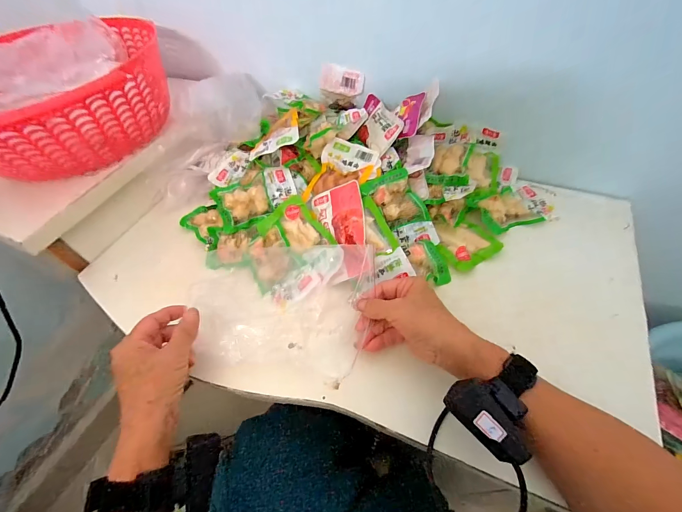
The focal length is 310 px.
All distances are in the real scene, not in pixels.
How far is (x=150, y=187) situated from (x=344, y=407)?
0.45 meters

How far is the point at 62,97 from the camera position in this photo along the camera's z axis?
1.226 ft

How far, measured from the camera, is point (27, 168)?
0.43 metres

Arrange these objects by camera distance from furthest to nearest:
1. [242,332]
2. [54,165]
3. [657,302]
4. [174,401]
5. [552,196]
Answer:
[657,302] > [552,196] > [54,165] > [242,332] > [174,401]

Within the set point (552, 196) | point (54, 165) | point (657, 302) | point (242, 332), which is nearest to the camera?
point (242, 332)

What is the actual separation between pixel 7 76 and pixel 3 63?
3.6cm

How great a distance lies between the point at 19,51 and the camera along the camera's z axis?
1.565ft

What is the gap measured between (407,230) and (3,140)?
0.52 m

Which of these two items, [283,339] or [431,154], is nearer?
[283,339]

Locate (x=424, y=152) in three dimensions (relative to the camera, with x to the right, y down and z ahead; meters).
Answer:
(0.125, -0.155, 0.470)

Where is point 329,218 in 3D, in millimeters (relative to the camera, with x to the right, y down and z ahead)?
(-15, -53, 447)

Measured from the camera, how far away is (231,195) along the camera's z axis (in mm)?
485

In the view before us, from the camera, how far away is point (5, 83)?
1.404 ft

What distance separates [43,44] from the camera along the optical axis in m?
0.49

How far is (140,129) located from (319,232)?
12.20 inches

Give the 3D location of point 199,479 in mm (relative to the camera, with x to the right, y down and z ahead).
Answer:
(-144, 228, 319)

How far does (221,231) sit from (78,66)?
32.4 centimetres

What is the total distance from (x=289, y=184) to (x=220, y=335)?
242 millimetres

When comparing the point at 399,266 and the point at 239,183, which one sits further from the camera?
the point at 239,183

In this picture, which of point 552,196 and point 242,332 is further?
point 552,196

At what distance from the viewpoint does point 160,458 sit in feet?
0.91

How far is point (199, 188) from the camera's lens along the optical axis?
1.789ft

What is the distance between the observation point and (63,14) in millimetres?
620
